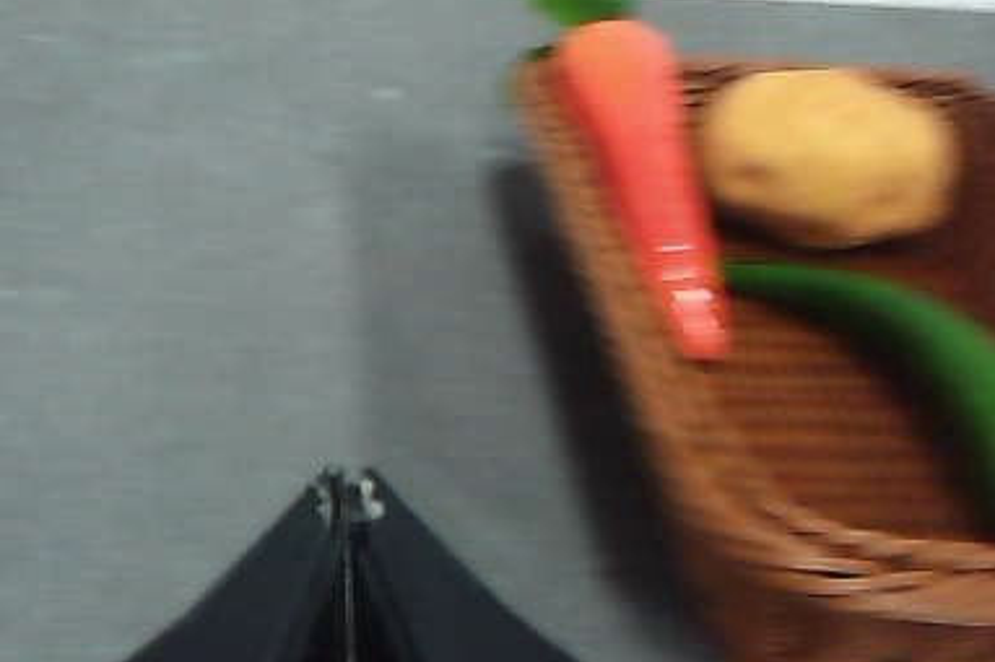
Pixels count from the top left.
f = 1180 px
lateral correction for the wicker basket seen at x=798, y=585: right
the potato separation from fingertips (meters): 0.342
gripper advance to level with the green pepper (meters): 0.182
Euclidean distance to the carrot from fingertips (meters): 0.293
the green pepper offset from gripper (L/R) (meters; count left as positive): -0.168
